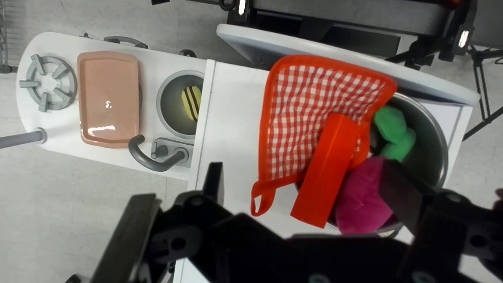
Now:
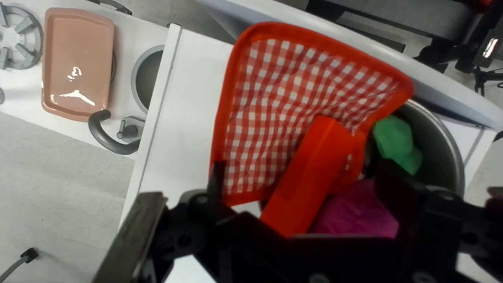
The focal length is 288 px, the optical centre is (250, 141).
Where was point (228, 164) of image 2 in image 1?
[271, 157]
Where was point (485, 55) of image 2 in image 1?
[460, 45]
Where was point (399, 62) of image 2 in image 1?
[383, 67]
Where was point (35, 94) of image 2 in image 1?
[74, 129]
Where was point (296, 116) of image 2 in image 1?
[314, 116]
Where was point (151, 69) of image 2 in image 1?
[172, 94]
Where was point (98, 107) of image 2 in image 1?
[131, 134]
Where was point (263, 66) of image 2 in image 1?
[288, 84]
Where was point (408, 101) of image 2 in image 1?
[395, 94]
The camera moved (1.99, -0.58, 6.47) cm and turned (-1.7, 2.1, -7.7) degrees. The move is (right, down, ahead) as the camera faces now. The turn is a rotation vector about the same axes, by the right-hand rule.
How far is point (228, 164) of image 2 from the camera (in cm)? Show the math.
Same point in image 1: (271, 157)
Lens distortion: small
Corrected for the turn = (271, 157) rotated by (1.7, -2.1, 7.7) degrees = (259, 150)
Disparity in x = 259 - 228 = 31 px
Pixels from centre = 259 - 250 = 9 px
Depth = (focal length * move right - pixels from centre * move ahead) / disparity = (288 * 1.99 - 9 * 6.47) / 31 = (573.12 - 58.23) / 31 = 514.89 / 31 = 16.6 cm
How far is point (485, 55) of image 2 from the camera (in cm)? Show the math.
Same point in image 1: (460, 45)
Lens distortion: small
Corrected for the turn = (460, 45) rotated by (1.7, -2.1, 7.7) degrees = (457, 66)
Disparity in x = 457 - 485 = -28 px
Pixels from centre = 457 - 250 = 207 px
Depth = (focal length * move right - pixels from centre * move ahead) / disparity = (288 * 1.99 - 207 * 6.47) / (-28) = (573.12 - 1339.29) / (-28) = -766.17 / (-28) = 27.4 cm
